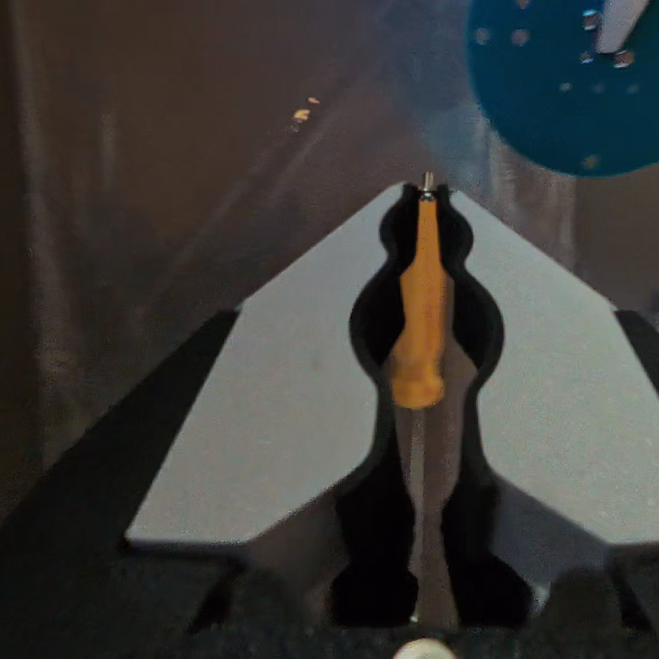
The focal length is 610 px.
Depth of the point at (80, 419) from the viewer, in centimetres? Maybe 17.7 cm.
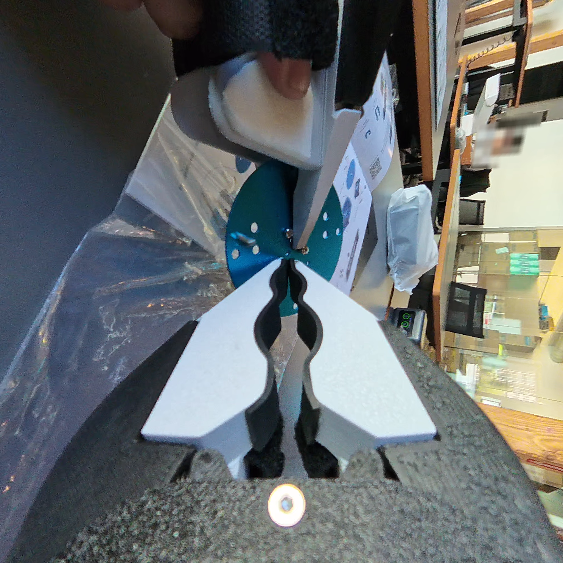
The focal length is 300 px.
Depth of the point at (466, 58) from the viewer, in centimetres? Maybe 276.2 cm.
